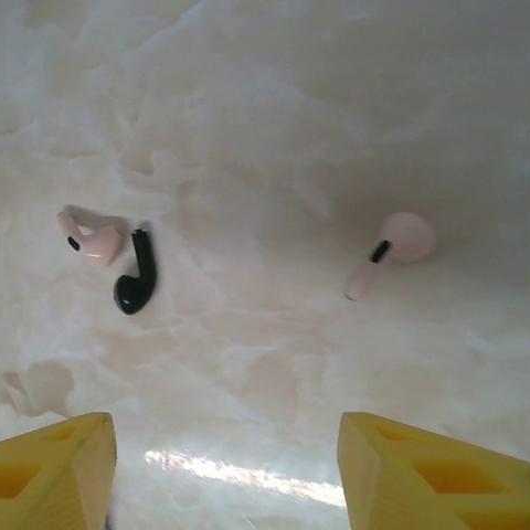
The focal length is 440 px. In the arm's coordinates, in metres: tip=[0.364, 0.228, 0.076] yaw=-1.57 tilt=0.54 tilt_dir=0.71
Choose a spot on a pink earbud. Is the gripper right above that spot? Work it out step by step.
Pink earbud: pixel (93, 242)
Spot straight below the gripper: (292, 360)
Gap right in the image ≈ -0.075 m
Gap up in the image ≈ 0.043 m
Image right, in the arm's axes = (cos(yaw), sin(yaw)) = (cos(-1.57), sin(-1.57)) = (0.001, -1.000)
Image up, in the arm's axes = (-sin(yaw), cos(yaw)) = (1.000, 0.001)
Move = gap right × image right + gap up × image up = -0.075 × (0.001, -1.000) + 0.043 × (1.000, 0.001) = (0.043, 0.075) m
New position = tip + move = (0.364, 0.228) + (0.043, 0.075) = (0.407, 0.303) m
Distance to move = √(0.043² + 0.075²) = 0.086 m
Lined up (within 0.02 m)? 0.086 ≥ 0.02, so no
